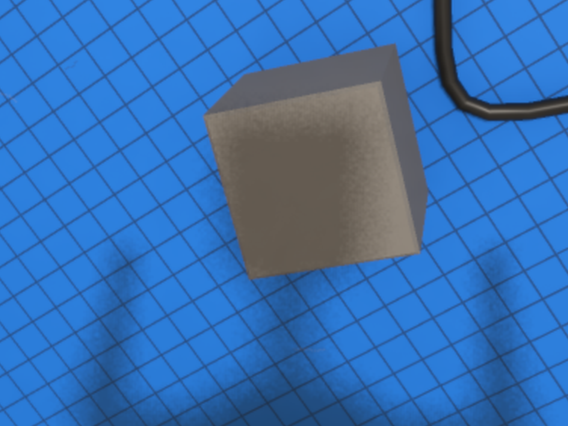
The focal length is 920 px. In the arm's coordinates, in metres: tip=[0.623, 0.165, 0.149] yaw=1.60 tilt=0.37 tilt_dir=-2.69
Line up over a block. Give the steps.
Block: at (321, 163)
Spot straight below the gripper: (416, 37)
Gap right in the image ≈ -0.020 m
Gap up in the image ≈ -0.022 m
Image right, in the arm's axes = (cos(yaw), sin(yaw)) = (cos(1.60), sin(1.60)) = (-0.029, 1.000)
Image up, in the arm's axes = (-sin(yaw), cos(yaw)) = (-1.000, -0.029)
Move = gap right · image right + gap up · image up = -0.020 · (-0.029, 1.000) + (-0.022) · (-1.000, -0.029) = (0.023, -0.019) m
Goal = tip + move = (0.623, 0.165) + (0.023, -0.019) = (0.646, 0.146) m
Length of the move = √(0.023² + (-0.019)²) = 0.030 m
Lined up to begin with (within 0.02 m)? 0.030 ≥ 0.02, so no
